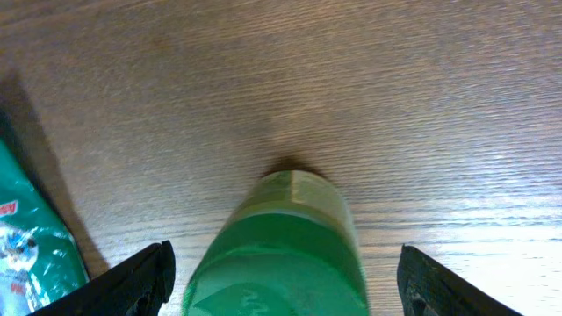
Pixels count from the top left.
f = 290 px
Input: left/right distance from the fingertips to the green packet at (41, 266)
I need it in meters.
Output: 0.159 m left.
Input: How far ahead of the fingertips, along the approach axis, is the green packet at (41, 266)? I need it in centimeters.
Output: 6.8 cm.
